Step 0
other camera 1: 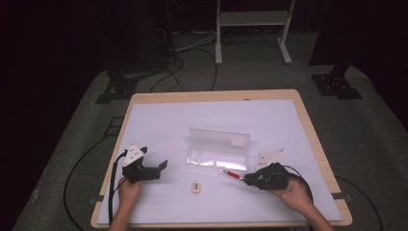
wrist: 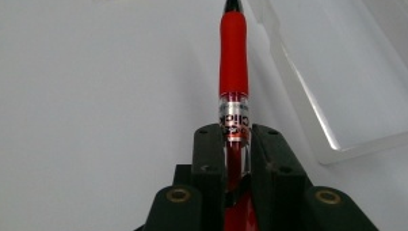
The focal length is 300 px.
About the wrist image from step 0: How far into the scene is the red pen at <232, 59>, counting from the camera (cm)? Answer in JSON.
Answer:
{"answer_cm": 10}
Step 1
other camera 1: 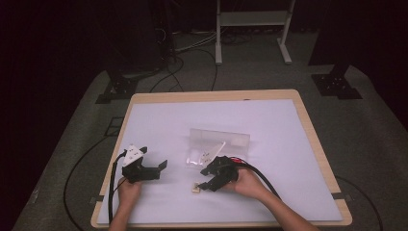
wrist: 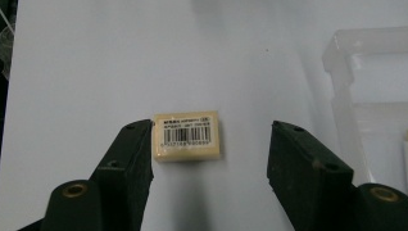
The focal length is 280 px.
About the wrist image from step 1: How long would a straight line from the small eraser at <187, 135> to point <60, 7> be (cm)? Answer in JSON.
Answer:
{"answer_cm": 14}
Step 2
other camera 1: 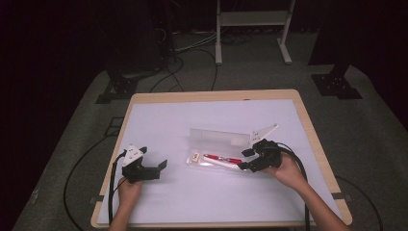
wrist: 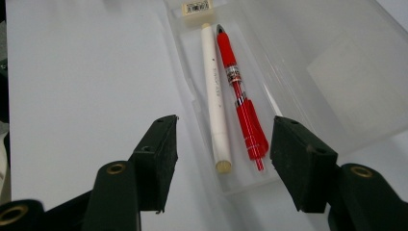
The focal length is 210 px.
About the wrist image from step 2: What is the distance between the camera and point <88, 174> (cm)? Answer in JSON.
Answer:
{"answer_cm": 17}
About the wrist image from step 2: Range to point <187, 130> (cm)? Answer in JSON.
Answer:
{"answer_cm": 18}
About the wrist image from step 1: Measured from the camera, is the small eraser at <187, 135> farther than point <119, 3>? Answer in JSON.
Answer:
{"answer": false}
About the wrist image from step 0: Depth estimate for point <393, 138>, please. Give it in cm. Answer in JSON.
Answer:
{"answer_cm": 14}
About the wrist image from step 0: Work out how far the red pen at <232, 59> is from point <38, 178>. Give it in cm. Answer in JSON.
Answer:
{"answer_cm": 12}
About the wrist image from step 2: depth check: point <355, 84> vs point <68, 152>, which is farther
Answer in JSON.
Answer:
{"answer": "point <68, 152>"}
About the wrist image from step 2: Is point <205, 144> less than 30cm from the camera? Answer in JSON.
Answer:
{"answer": true}
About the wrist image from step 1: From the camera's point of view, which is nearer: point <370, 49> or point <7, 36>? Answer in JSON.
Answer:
{"answer": "point <370, 49>"}
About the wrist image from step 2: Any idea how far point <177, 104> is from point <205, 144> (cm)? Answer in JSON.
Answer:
{"answer_cm": 5}
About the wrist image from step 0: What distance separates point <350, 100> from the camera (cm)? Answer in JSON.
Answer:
{"answer_cm": 15}
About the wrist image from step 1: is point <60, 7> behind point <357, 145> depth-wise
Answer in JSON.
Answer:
{"answer": true}
